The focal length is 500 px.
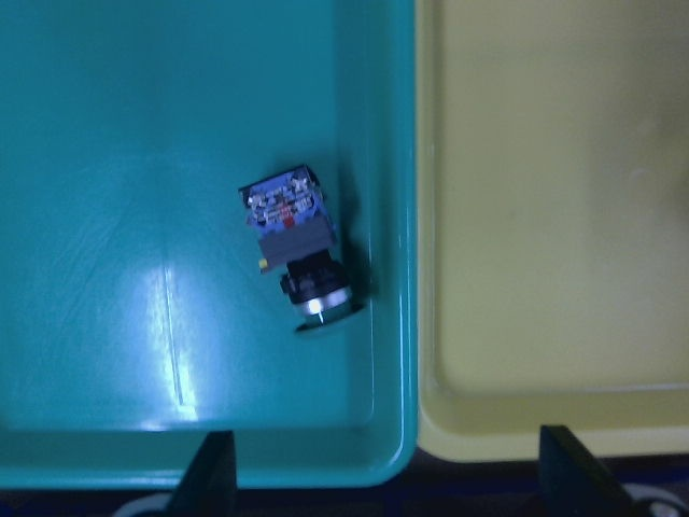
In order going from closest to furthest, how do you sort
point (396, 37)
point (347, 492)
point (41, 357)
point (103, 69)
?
point (396, 37), point (103, 69), point (41, 357), point (347, 492)

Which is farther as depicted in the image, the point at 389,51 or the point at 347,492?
the point at 347,492

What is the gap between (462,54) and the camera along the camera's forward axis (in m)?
0.24

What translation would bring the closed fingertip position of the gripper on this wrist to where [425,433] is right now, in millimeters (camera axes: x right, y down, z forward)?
(28, 29, 89)

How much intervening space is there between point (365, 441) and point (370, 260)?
95mm

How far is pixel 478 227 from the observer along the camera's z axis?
0.26 meters

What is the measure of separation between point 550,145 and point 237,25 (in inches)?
6.39

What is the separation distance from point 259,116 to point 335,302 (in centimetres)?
9.7

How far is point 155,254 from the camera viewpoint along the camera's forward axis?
0.836ft

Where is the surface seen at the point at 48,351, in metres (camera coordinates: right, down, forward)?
(-0.157, 0.049, 0.264)

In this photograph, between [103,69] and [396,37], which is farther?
[103,69]

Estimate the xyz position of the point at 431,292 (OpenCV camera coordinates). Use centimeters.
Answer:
(4.4, 1.7, 25.9)

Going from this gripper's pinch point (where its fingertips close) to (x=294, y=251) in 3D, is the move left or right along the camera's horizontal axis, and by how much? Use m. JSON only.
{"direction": "left", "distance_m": 0.035}

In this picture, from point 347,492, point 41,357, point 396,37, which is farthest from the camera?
point 347,492

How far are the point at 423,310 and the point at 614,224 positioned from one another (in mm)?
108

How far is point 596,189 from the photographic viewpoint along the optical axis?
25.3 centimetres

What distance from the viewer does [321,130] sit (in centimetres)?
24.3

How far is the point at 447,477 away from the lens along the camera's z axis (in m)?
0.29

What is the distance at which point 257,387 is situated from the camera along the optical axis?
10.56 inches

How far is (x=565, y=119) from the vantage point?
0.25 meters

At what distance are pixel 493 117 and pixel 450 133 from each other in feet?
0.07

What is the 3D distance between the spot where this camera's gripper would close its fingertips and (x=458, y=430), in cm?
10.6

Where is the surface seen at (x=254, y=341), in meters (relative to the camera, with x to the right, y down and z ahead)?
(-0.049, 0.044, 0.264)

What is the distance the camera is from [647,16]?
238mm

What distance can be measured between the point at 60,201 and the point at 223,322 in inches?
3.95

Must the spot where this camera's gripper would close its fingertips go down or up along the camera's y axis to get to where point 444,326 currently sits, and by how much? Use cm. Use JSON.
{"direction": "up", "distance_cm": 2.1}
